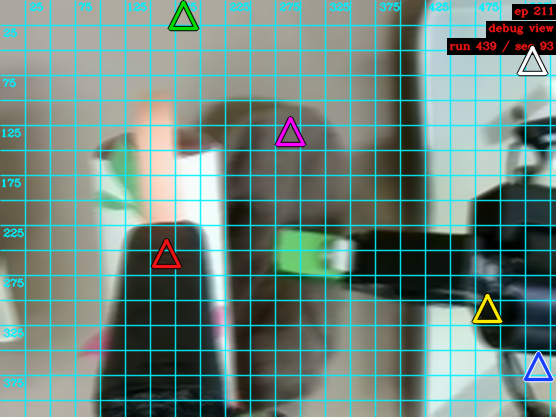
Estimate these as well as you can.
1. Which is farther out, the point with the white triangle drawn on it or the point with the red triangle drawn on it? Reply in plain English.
It's the point with the white triangle drawn on it.
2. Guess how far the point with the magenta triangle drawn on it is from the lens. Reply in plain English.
It's 373 millimetres away.
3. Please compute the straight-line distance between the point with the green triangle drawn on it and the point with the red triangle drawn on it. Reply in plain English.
Looks like 237 millimetres.
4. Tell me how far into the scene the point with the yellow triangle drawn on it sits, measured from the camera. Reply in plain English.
The depth is 383 millimetres.
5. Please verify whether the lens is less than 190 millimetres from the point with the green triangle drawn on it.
no
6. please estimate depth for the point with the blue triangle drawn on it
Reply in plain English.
It's 722 millimetres away.
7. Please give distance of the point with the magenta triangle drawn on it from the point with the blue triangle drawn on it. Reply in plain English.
My estimate is 488 millimetres.
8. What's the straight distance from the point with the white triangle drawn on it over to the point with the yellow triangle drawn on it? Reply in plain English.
Roughly 330 millimetres in a straight line.
